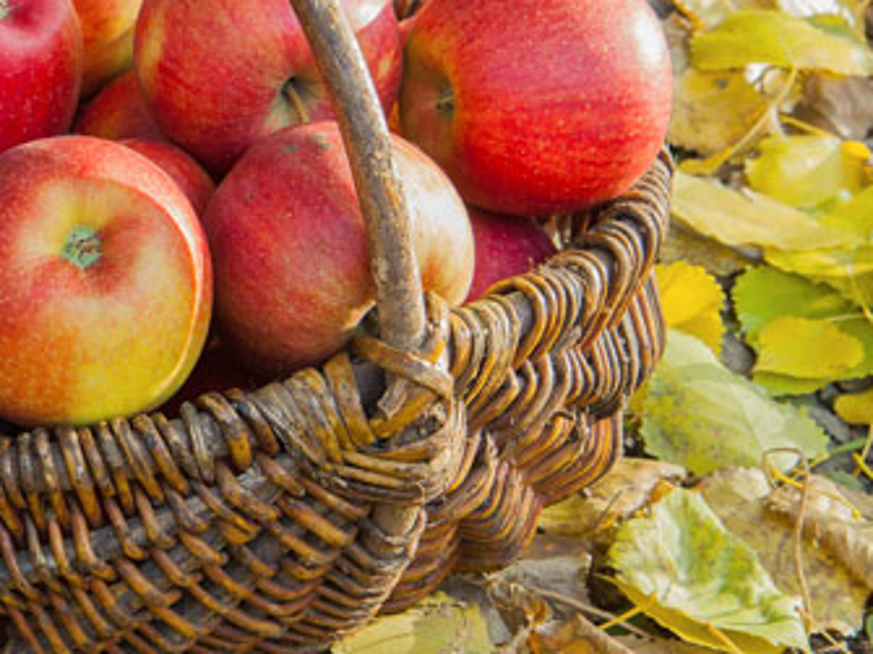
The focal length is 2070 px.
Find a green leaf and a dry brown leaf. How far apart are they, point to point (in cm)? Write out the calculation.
Green leaf: pixel (702, 579), depth ≈ 60.1 cm
Dry brown leaf: pixel (785, 553), depth ≈ 63.6 cm
Difference in the image plane ≈ 3.5 cm
Depth difference = 63.6 - 60.1 = 3.5 cm
Straight-line distance = √(difference in the image plane² + depth difference²) = √(3.5² + 3.5²) = 4.9 cm
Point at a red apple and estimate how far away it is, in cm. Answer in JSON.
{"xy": [69, 282], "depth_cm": 52.2}
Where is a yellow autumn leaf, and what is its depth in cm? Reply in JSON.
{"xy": [749, 217], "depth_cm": 73.2}
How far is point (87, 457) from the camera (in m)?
0.504
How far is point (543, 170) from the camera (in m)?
0.577
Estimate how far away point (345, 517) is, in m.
0.524
